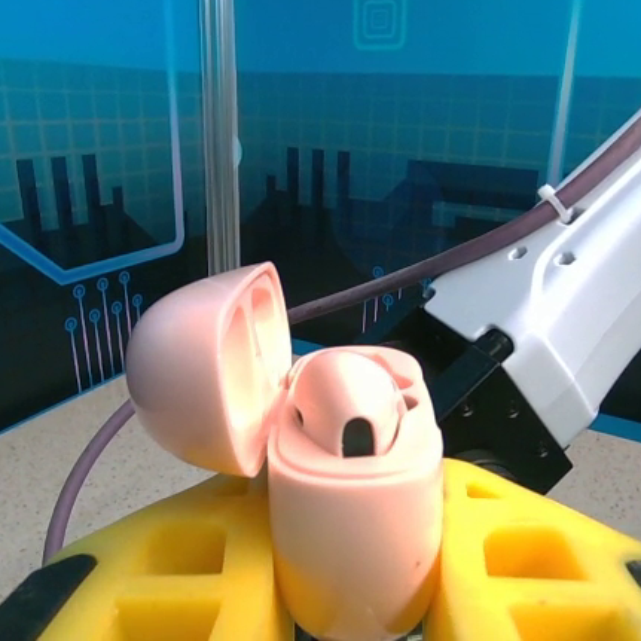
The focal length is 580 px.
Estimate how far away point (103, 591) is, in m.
0.056
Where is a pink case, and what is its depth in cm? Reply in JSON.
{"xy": [220, 394], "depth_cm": 5.9}
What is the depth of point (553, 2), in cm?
65.4
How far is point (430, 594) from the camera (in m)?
0.064
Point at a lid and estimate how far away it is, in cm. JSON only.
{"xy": [210, 347], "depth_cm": 5.9}
